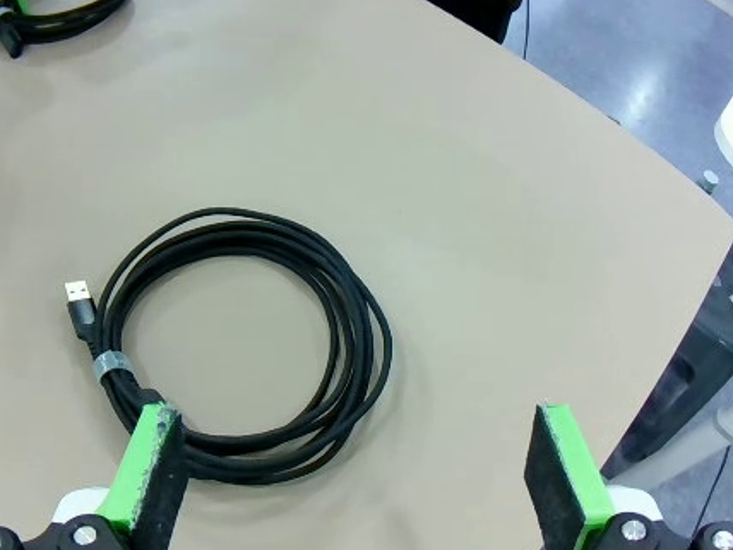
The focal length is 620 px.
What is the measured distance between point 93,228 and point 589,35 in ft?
7.33

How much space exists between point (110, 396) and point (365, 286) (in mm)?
152

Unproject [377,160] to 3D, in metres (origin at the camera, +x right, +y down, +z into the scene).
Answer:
(0.008, -0.076, 0.405)

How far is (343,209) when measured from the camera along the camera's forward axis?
1.241 feet

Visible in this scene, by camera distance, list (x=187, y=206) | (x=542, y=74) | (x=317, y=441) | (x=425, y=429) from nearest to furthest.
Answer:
1. (x=317, y=441)
2. (x=425, y=429)
3. (x=187, y=206)
4. (x=542, y=74)

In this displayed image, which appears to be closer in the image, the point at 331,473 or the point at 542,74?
the point at 331,473

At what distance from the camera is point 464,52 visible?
486 mm

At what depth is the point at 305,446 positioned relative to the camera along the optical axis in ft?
0.92

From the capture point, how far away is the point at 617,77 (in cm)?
199.6

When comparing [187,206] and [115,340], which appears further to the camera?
[187,206]

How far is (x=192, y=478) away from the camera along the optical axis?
0.27 metres

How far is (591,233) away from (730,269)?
2.684 feet

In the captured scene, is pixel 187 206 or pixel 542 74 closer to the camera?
pixel 187 206

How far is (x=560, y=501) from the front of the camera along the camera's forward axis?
10.8cm

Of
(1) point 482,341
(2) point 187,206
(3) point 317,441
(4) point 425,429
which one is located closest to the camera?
(3) point 317,441

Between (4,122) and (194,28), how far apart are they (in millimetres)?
171

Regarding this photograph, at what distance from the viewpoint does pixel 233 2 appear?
0.49m

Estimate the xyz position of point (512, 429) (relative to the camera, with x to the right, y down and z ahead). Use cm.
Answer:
(7.8, 8.1, 31.6)

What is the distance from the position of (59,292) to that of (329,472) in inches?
7.10

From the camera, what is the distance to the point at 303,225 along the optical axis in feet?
1.20

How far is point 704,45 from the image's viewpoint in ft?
7.45

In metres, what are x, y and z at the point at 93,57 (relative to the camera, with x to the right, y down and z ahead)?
(-0.212, -0.171, 0.431)

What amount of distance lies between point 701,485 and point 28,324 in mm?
1377
